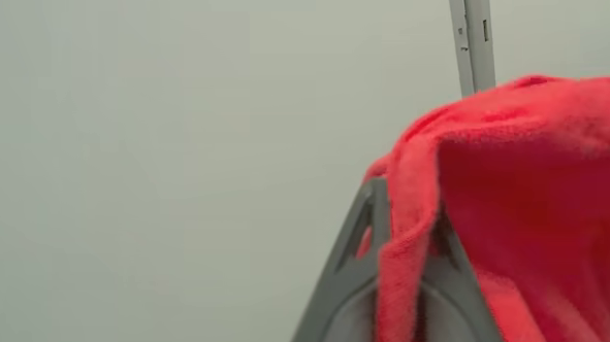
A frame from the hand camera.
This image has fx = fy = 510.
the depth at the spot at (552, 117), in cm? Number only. 10.1
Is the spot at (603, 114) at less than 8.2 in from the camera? Yep
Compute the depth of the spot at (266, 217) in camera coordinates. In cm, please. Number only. 69.1
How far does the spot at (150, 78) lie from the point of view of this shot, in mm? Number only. 560
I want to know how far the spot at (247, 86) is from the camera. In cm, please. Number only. 62.1
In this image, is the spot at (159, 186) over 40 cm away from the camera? Yep
